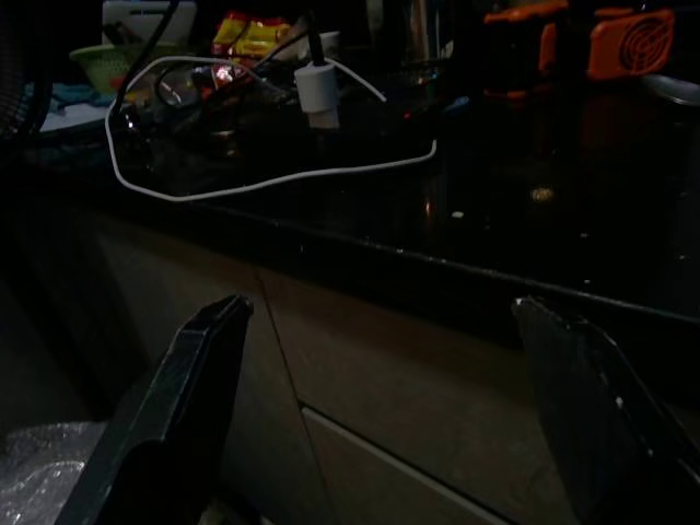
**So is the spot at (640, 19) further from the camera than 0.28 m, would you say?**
yep

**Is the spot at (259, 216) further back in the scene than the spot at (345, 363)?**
nope

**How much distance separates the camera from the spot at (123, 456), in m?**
0.062 m

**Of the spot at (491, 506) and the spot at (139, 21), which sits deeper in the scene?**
the spot at (139, 21)

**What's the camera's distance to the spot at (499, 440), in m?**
0.290 m

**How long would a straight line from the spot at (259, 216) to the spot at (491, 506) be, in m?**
0.277 m

